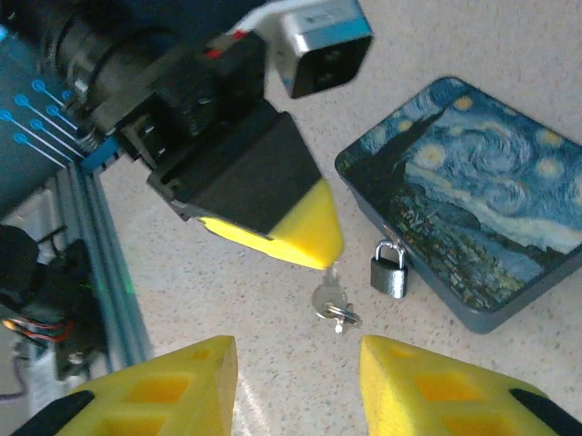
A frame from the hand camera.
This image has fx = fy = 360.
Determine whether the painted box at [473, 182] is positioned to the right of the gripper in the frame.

yes

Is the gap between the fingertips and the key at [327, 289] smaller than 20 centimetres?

yes

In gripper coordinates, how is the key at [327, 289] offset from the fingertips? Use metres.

right: 0.01 metres, down: 0.03 metres and forward: 0.07 metres

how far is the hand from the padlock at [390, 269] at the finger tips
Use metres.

0.21 metres

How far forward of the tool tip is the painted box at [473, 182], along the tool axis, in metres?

0.17 metres

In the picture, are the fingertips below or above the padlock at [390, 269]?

below

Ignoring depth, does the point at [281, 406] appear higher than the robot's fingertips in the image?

no

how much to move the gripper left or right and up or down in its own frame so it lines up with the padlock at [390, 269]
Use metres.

right: 0.08 metres and down: 0.09 metres

